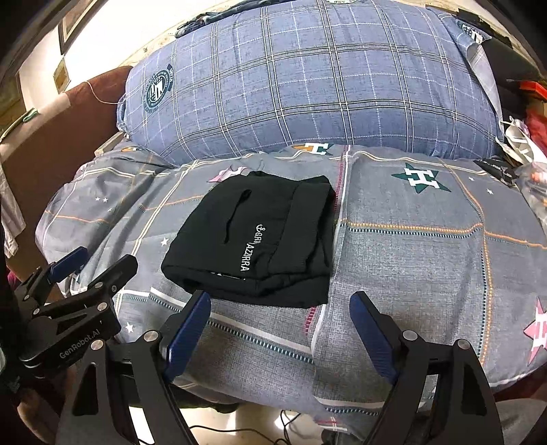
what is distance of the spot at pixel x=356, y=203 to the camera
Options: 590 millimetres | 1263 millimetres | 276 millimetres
276 millimetres
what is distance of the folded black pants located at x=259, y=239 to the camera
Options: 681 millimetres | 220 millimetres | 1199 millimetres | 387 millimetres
220 millimetres
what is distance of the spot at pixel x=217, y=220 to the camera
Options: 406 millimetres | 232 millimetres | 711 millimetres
232 millimetres
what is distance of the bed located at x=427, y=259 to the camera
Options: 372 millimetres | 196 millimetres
196 millimetres
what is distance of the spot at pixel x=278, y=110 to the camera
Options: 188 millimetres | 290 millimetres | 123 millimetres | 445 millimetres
445 millimetres
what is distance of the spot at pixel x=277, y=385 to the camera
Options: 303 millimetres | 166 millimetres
166 millimetres
